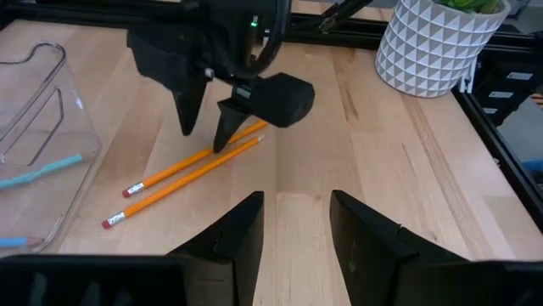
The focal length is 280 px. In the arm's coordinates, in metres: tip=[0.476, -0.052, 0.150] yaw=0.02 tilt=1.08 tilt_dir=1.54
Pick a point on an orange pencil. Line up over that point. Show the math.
Orange pencil: at (157, 195)
Where the gripper would land: (270, 303)
Offset right in the image ≈ -0.112 m
Offset up in the image ≈ 0.091 m
Image right, in the arm's axes = (cos(yaw), sin(yaw)) = (cos(0.02), sin(0.02)) = (1.000, 0.020)
Image up, in the arm's axes = (-sin(yaw), cos(yaw)) = (-0.020, 1.000)
Move = offset right × image right + offset up × image up = -0.112 × (1.000, 0.020) + 0.091 × (-0.020, 1.000) = (-0.114, 0.089) m
Target = tip + move = (0.476, -0.052) + (-0.114, 0.089) = (0.362, 0.037) m
Length of the move = √((-0.114)² + 0.089²) = 0.145 m
Lined up before the move (within 0.02 m)? 0.145 ≥ 0.02, so no
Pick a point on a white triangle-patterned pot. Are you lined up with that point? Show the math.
White triangle-patterned pot: at (436, 37)
Where the gripper would land: (270, 303)
Offset right in the image ≈ 0.199 m
Offset up in the image ≈ 0.279 m
Image right, in the arm's axes = (cos(yaw), sin(yaw)) = (cos(0.02), sin(0.02)) = (1.000, 0.020)
Image up, in the arm's axes = (-sin(yaw), cos(yaw)) = (-0.020, 1.000)
Move = offset right × image right + offset up × image up = 0.199 × (1.000, 0.020) + 0.279 × (-0.020, 1.000) = (0.193, 0.283) m
Target = tip + move = (0.476, -0.052) + (0.193, 0.283) = (0.669, 0.231) m
Length of the move = √(0.193² + 0.283²) = 0.343 m
Lined up (within 0.02 m)? 0.343 ≥ 0.02, so no
